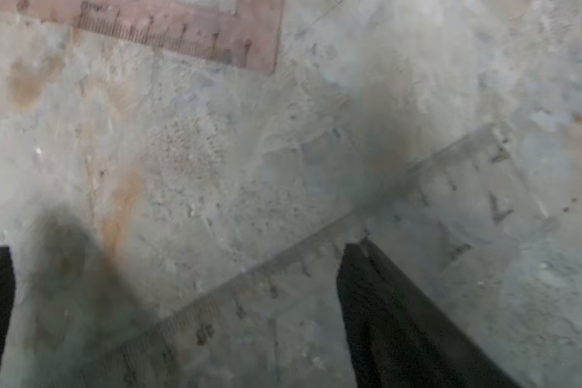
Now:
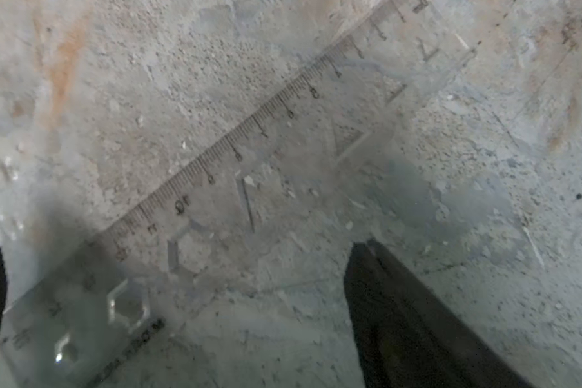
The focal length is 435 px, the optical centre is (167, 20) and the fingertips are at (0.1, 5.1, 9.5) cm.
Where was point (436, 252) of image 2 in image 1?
out of view
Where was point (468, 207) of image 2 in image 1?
out of view
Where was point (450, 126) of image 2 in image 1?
[544, 301]
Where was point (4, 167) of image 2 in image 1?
[48, 337]
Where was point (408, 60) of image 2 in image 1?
[494, 219]
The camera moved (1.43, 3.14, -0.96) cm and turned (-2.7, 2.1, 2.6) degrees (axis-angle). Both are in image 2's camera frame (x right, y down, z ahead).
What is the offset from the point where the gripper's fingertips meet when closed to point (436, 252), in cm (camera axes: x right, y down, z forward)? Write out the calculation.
Match in image 1: out of view, so can't triangulate
Depth ≈ 13.0 cm
Right of the camera ≈ 8.0 cm
Down from the camera ≈ 6.5 cm
Offset = (right, down, depth) − fingertips = (8.0, 6.5, 13.0) − (0.1, 5.1, 9.5) = (7.9, 1.4, 3.5) cm
Is that point where the fingertips would close? no
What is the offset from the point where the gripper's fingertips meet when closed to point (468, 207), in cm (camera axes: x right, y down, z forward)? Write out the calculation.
Match in image 1: out of view, so can't triangulate
Depth ≈ 13.4 cm
Right of the camera ≈ 9.3 cm
Down from the camera ≈ 5.4 cm
Offset = (right, down, depth) − fingertips = (9.3, 5.4, 13.4) − (0.1, 5.1, 9.5) = (9.2, 0.3, 3.9) cm
Is that point where the fingertips would close? no
